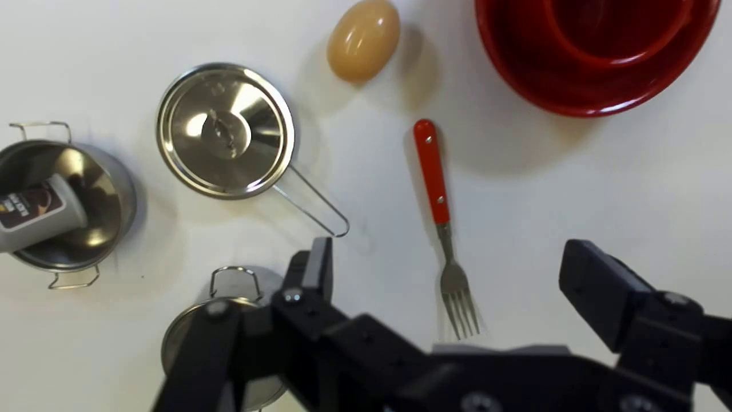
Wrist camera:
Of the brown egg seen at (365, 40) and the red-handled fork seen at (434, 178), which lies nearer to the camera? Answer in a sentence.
Comparing the brown egg seen at (365, 40) and the red-handled fork seen at (434, 178), the smaller distance from the camera belongs to the brown egg.
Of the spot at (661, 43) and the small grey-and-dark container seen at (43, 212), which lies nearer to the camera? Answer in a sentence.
Comparing the spot at (661, 43) and the small grey-and-dark container seen at (43, 212), the smaller distance from the camera belongs to the spot at (661, 43).
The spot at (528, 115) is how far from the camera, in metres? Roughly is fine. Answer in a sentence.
The distance from the camera to the spot at (528, 115) is 0.34 metres.
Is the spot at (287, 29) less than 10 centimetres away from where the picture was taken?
no
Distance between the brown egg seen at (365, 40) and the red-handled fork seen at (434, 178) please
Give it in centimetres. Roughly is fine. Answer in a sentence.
Measured in 3D, the distance from the brown egg seen at (365, 40) to the red-handled fork seen at (434, 178) is 12 centimetres.
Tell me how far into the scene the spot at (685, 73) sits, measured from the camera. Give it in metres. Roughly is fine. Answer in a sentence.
In this image, the depth of the spot at (685, 73) is roughly 0.33 metres.
